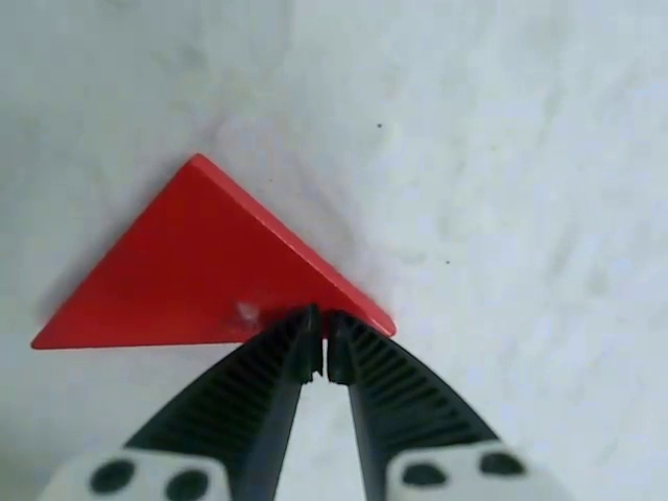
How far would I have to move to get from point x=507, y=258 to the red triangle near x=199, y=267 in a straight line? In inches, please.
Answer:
My estimate is 3.2 in.
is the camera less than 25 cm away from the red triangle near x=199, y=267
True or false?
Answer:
True.
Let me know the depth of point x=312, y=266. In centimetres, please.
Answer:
The camera is 12.0 cm from point x=312, y=266.
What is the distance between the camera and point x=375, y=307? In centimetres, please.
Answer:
It's about 12.9 cm away.
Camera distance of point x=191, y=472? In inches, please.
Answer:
I'd say 2.9 in.
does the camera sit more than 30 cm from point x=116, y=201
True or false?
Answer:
False.
